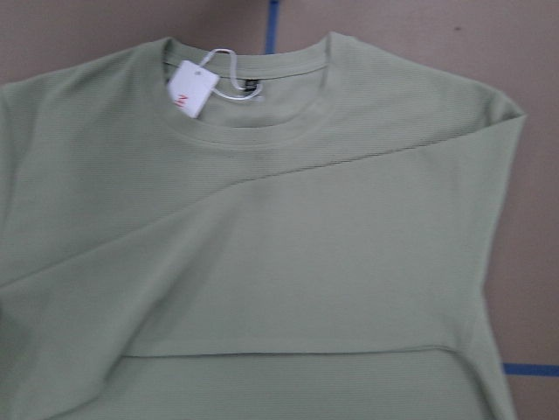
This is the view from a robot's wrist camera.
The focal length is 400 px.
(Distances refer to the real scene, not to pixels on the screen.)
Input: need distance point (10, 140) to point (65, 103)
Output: Around 63 millimeters
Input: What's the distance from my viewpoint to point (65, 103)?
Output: Around 393 millimeters
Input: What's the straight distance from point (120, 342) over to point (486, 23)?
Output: Around 464 millimeters
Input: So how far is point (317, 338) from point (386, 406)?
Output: Around 82 millimeters
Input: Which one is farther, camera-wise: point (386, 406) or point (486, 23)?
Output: Point (486, 23)
